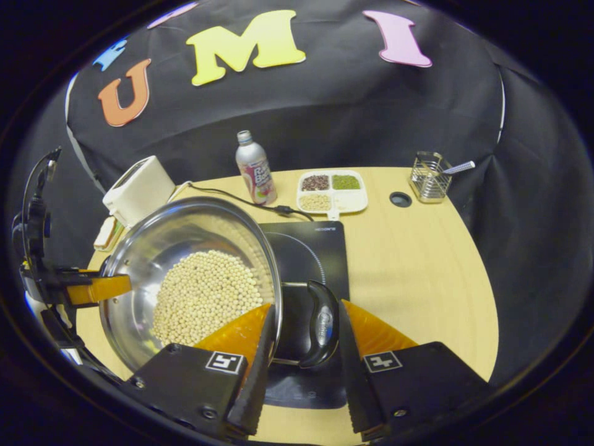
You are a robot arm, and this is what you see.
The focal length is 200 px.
What is the distance between the camera and the induction cooktop at 307,260 in mm? Reply in plain English. From the lens, the induction cooktop at 307,260 is about 285 millimetres away.
hey which is further back, pixel 156,327 or pixel 359,184
Reply in plain English. Between pixel 156,327 and pixel 359,184, the more distant from the lens is pixel 359,184.
depth of pixel 351,281
(Unit: mm) Reply in plain English. From the viewpoint of this photo, pixel 351,281 is 294 millimetres away.
Which one's nearer, pixel 231,85 or pixel 262,245? Reply in plain English. Looking at pixel 231,85 and pixel 262,245, what sits nearer the lens is pixel 262,245.
Say the depth of pixel 465,198. (Unit: mm) Reply in plain English. Pixel 465,198 appears at a camera distance of 622 millimetres.
Pixel 250,130 — depth in mm? Reply in plain English. Measured from the camera, pixel 250,130 is 551 millimetres away.
